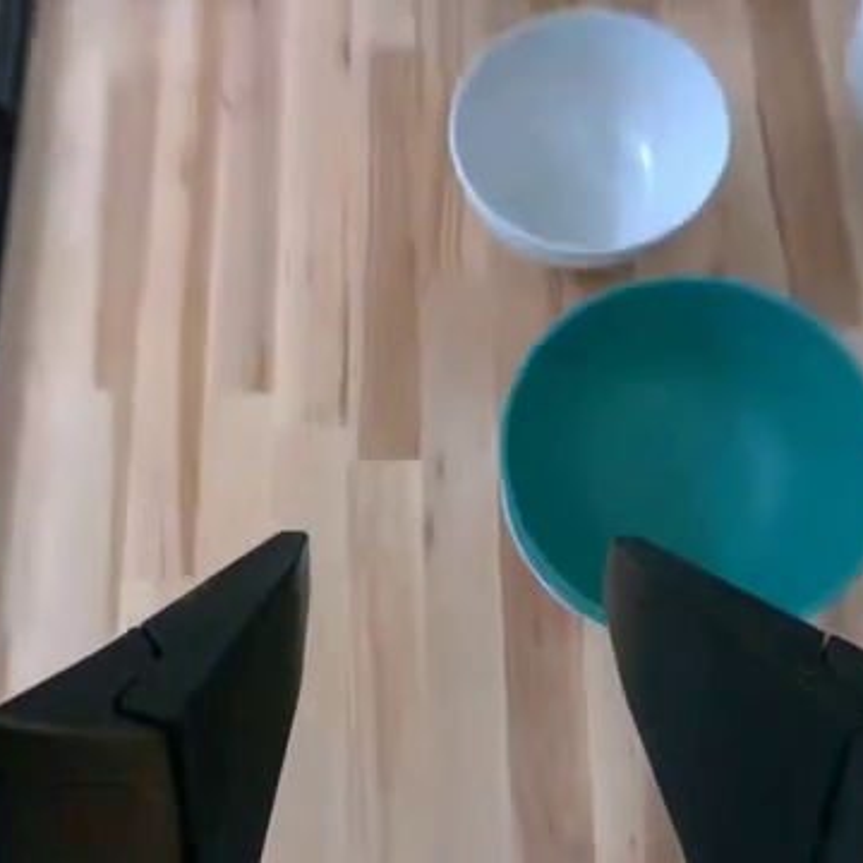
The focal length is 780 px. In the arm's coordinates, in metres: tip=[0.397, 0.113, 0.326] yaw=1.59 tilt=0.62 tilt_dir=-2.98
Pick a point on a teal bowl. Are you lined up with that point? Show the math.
Teal bowl: pixel (696, 430)
Where the gripper would land if lowered straight down: (482, 632)
Gap right in the picture ≈ 0.110 m
Gap up in the picture ≈ 0.096 m
Picture right, in the arm's axes = (cos(yaw), sin(yaw)) = (cos(1.59), sin(1.59)) = (-0.019, 1.000)
Picture up, in the arm's axes = (-sin(yaw), cos(yaw)) = (-1.000, -0.019)
Move = gap right × picture right + gap up × picture up = 0.110 × (-0.019, 1.000) + 0.096 × (-1.000, -0.019) = (-0.098, 0.108) m
Target = tip + move = (0.397, 0.113) + (-0.098, 0.108) = (0.299, 0.221) m
Length of the move = √((-0.098)² + 0.108²) = 0.146 m
Lined up (within 0.02 m)? 0.146 ≥ 0.02, so no
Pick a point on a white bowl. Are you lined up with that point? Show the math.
White bowl: pixel (590, 123)
Where the gripper would land if lowered straight down: (482, 632)
Gap right in the picture ≈ 0.076 m
Gap up in the picture ≈ 0.303 m
Picture right, in the arm's axes = (cos(yaw), sin(yaw)) = (cos(1.59), sin(1.59)) = (-0.019, 1.000)
Picture up, in the arm's axes = (-sin(yaw), cos(yaw)) = (-1.000, -0.019)
Move = gap right × picture right + gap up × picture up = 0.076 × (-0.019, 1.000) + 0.303 × (-1.000, -0.019) = (-0.304, 0.070) m
Target = tip + move = (0.397, 0.113) + (-0.304, 0.070) = (0.093, 0.183) m
Length of the move = √((-0.304)² + 0.070²) = 0.312 m
Lined up (within 0.02 m)? 0.312 ≥ 0.02, so no
